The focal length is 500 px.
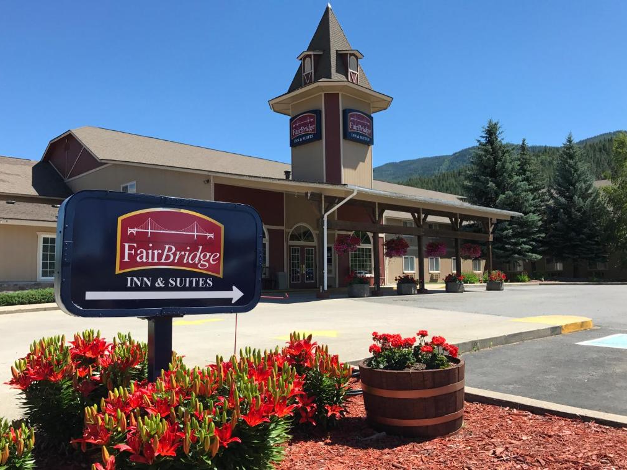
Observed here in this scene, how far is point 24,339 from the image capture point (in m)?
9.36

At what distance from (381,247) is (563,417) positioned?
24629 millimetres

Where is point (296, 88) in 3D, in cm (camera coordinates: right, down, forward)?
(-79, -696, 2356)

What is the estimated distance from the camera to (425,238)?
36026mm

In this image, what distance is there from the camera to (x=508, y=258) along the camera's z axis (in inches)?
1426

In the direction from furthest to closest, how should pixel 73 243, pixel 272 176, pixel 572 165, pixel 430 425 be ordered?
pixel 572 165 → pixel 272 176 → pixel 430 425 → pixel 73 243

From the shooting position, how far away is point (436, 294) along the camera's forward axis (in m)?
21.3

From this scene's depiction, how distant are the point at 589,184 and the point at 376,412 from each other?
40.6 metres

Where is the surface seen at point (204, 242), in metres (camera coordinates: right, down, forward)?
(-0.79, 0.05, 3.63)

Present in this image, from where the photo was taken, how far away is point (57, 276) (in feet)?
9.96

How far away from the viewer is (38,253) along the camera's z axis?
810 inches

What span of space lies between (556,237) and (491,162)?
8047mm

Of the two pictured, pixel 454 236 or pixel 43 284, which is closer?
pixel 43 284

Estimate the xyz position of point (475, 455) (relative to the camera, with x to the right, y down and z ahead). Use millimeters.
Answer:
(1148, 1558, 3507)

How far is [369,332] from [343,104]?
50.7ft

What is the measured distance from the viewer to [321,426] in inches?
159

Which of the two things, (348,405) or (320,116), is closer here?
(348,405)

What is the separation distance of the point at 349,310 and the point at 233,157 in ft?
57.4

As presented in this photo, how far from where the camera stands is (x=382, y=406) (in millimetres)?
3886

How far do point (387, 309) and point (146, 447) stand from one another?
12.6 m

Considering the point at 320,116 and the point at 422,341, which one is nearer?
the point at 422,341

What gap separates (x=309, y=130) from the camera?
2283cm

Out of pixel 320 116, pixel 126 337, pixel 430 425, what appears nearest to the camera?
pixel 430 425
